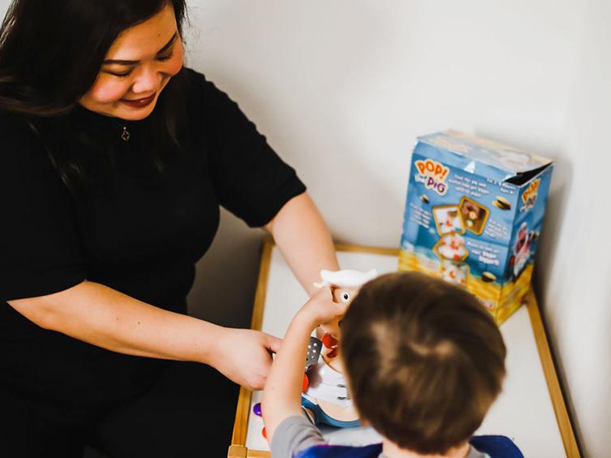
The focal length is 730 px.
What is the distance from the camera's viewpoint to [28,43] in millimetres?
913

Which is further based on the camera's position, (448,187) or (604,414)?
(448,187)

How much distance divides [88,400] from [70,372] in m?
0.05

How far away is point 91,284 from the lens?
1005 millimetres

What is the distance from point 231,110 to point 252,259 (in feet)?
1.28

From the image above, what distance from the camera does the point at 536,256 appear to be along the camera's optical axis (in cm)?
137

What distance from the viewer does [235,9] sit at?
1242 millimetres

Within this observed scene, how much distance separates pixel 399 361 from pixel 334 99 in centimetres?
79

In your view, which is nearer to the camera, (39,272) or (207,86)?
(39,272)

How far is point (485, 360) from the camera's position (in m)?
0.61

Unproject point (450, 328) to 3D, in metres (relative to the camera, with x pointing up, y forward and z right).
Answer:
(-0.08, 0.61, 0.12)

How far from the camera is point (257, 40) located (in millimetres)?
1273

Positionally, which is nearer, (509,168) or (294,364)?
(294,364)

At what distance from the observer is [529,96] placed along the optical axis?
1.29 m

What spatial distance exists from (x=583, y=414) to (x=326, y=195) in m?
0.62

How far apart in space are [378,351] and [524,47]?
82 centimetres

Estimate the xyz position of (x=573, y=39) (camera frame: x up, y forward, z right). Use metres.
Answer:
(0.32, 1.23, 0.45)

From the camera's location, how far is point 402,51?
1261 mm

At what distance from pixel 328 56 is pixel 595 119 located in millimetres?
453

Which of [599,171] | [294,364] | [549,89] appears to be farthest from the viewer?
[549,89]

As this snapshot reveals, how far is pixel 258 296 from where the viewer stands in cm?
124

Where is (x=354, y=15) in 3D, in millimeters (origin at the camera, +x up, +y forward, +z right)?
(361, 1238, 83)

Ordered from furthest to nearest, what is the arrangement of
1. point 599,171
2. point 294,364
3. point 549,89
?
point 549,89 > point 599,171 > point 294,364
